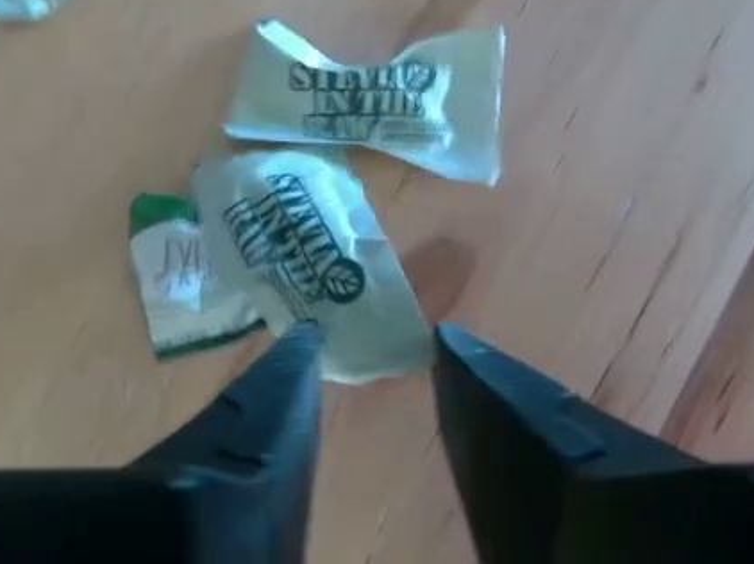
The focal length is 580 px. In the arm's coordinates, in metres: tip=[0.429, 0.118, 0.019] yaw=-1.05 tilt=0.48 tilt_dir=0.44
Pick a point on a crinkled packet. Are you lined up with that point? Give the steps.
Crinkled packet: pixel (309, 261)
Going straight down, the gripper lands at: (382, 343)
Gap right in the image ≈ -0.014 m
Gap up in the image ≈ 0.016 m
Image right, in the arm's axes = (cos(yaw), sin(yaw)) = (cos(-1.05), sin(-1.05)) = (0.498, -0.867)
Image up, in the arm's axes = (-sin(yaw), cos(yaw)) = (0.867, 0.498)
Move = gap right × image right + gap up × image up = -0.014 × (0.498, -0.867) + 0.016 × (0.867, 0.498) = (0.007, 0.020) m
Target = tip + move = (0.429, 0.118) + (0.007, 0.020) = (0.436, 0.138) m
Distance to move = √(0.007² + 0.020²) = 0.021 m
Lined up (within 0.02 m)? 0.021 ≥ 0.02, so no
